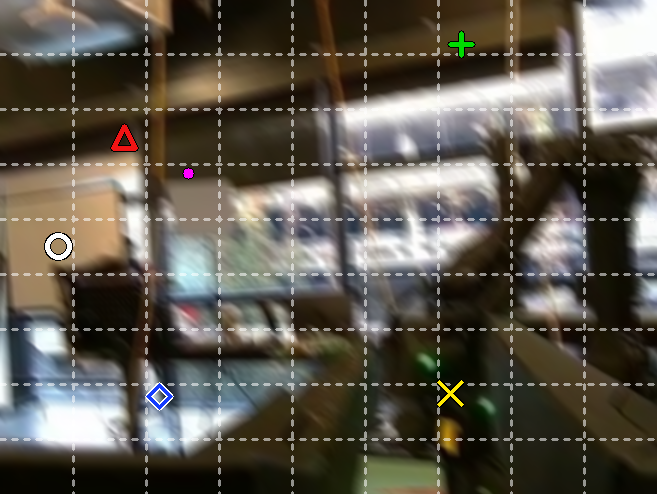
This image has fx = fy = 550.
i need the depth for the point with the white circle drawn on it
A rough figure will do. about 13 feet
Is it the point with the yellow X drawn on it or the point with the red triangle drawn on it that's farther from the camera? the point with the red triangle drawn on it
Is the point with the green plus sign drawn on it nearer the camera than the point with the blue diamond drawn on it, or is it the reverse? the point with the green plus sign drawn on it
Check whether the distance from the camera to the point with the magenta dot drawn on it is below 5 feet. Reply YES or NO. NO
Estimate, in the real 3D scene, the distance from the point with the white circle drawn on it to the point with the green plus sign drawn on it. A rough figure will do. about 10 feet
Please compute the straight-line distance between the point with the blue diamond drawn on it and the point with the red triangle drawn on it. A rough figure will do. about 6 feet
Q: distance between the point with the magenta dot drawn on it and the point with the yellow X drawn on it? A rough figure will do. about 12 feet
